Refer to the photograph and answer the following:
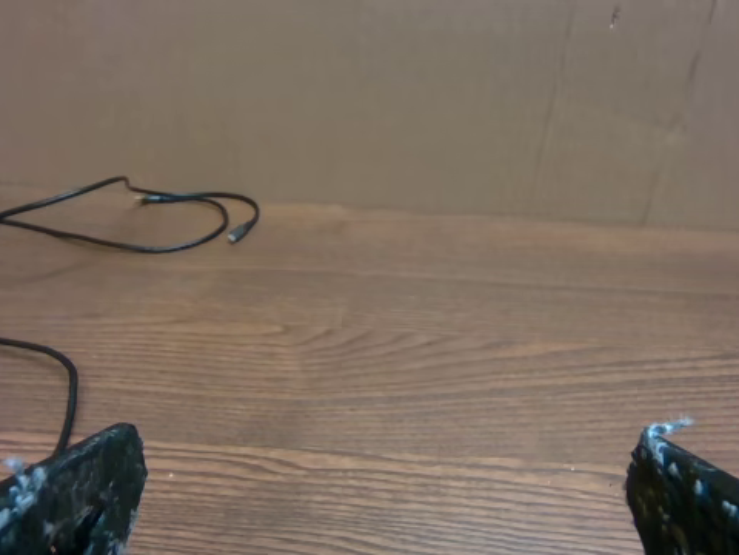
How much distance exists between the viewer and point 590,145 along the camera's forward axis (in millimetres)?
569

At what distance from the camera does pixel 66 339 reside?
1.256 ft

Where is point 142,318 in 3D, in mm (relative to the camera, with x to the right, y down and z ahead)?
(-183, 33, 411)

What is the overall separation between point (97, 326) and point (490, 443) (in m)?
0.309

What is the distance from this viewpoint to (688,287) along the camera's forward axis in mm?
478

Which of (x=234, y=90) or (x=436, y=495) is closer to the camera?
(x=436, y=495)

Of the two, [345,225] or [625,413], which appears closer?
[625,413]

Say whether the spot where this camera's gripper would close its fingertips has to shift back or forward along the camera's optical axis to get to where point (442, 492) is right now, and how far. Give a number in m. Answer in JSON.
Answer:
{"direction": "forward", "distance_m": 0.182}

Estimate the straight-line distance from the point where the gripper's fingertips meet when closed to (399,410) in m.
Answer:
0.241

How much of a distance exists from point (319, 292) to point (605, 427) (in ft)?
0.832

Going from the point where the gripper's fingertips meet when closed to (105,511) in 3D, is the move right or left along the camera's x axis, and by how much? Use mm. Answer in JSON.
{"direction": "left", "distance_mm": 48}

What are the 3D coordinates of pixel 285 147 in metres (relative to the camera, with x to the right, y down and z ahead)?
(-0.099, -0.155, 0.601)

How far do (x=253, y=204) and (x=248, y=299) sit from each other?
21.1 cm

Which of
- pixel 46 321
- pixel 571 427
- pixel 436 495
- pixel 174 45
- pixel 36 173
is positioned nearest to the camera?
pixel 436 495

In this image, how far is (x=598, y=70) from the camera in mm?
530

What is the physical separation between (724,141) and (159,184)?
0.679 m

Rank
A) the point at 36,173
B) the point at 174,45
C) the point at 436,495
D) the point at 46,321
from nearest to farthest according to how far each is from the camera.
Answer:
the point at 436,495
the point at 46,321
the point at 174,45
the point at 36,173

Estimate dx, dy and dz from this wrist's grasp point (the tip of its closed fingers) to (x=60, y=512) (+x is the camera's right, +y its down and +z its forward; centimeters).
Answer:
(-4.9, 0.0, -2.1)

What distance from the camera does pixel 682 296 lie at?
0.463 m

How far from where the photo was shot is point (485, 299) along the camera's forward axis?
1.470ft

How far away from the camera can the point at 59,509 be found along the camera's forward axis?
7.4 cm

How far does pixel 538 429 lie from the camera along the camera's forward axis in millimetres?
317

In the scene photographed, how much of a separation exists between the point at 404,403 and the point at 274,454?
0.090 m

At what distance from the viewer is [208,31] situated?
545mm

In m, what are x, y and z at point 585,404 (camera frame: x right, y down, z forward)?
(0.150, 0.088, 0.337)

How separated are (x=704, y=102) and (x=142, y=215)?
0.646 meters

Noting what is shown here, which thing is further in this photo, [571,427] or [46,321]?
[46,321]
